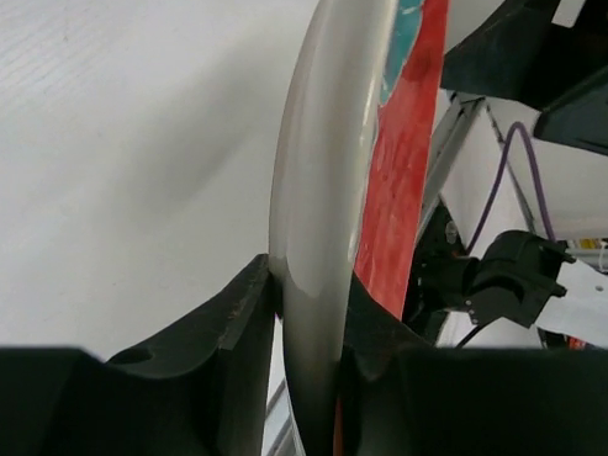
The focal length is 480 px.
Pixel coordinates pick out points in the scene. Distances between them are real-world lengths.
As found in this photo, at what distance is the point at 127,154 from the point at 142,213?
1.49 inches

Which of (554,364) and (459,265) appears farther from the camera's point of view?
(459,265)

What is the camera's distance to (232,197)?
0.358 m

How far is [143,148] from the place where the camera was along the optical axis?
1.005ft

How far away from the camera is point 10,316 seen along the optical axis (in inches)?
9.93

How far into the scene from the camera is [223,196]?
352mm

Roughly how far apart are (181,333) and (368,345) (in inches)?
1.30

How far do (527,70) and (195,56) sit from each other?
8.60 inches

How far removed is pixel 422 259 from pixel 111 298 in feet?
1.171

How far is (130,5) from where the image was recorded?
0.982ft

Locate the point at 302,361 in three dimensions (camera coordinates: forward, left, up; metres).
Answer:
(0.101, 0.000, -0.028)

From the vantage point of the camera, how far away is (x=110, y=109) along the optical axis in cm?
29.1

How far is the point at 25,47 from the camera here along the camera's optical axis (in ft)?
0.840

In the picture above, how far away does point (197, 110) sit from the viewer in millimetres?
336

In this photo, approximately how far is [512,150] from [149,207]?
25.24 inches

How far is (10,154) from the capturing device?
0.825ft

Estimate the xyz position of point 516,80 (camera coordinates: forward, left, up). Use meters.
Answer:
(0.281, -0.128, 0.088)

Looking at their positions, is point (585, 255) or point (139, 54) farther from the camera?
point (585, 255)

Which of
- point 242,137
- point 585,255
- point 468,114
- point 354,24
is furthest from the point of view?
point 585,255

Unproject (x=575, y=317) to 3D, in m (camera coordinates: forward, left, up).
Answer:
(0.432, -0.247, -0.082)

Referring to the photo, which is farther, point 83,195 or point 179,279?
point 179,279

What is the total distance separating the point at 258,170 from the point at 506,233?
0.275 metres

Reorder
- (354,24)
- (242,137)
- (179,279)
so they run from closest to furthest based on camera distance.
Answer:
(354,24)
(179,279)
(242,137)
